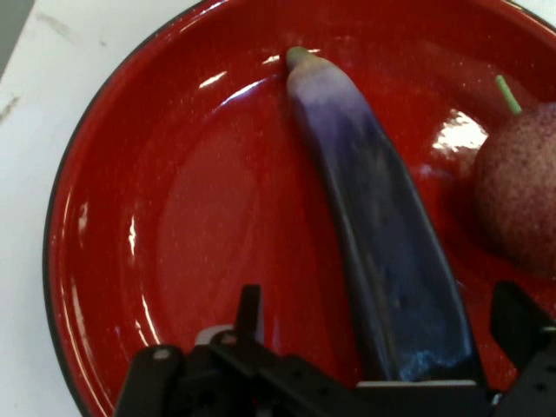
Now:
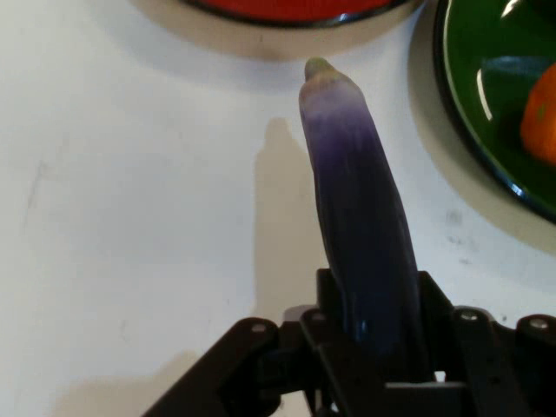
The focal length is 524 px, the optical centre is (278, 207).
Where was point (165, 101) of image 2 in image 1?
out of view
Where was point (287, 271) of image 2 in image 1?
out of view
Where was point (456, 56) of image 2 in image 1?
out of view
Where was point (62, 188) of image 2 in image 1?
out of view
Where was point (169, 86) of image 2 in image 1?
out of view
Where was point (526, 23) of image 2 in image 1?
out of view
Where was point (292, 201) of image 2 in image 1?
out of view
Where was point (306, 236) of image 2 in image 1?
out of view
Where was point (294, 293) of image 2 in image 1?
out of view
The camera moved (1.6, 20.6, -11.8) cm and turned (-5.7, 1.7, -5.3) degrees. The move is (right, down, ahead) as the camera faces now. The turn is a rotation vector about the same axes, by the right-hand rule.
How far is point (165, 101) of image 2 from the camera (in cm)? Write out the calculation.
In image 1: out of view, so can't triangulate
Estimated depth ≈ 31.7 cm
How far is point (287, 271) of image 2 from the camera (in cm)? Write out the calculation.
In image 1: out of view, so can't triangulate
Estimated depth ≈ 29.1 cm
